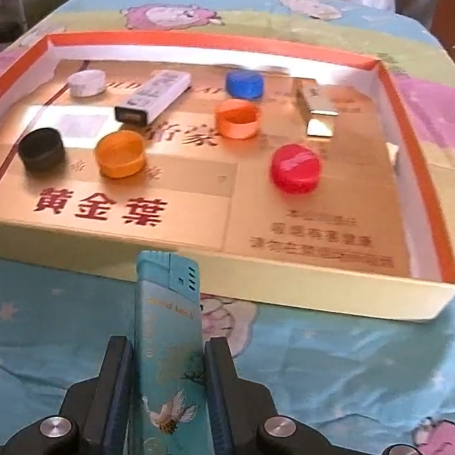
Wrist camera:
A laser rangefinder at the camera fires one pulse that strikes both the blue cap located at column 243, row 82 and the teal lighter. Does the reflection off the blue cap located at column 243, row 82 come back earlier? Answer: no
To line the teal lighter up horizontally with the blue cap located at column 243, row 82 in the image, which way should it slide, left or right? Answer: right
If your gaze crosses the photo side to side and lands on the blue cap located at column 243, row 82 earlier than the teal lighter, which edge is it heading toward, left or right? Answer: left
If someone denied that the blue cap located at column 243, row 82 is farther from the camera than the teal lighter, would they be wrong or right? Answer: wrong
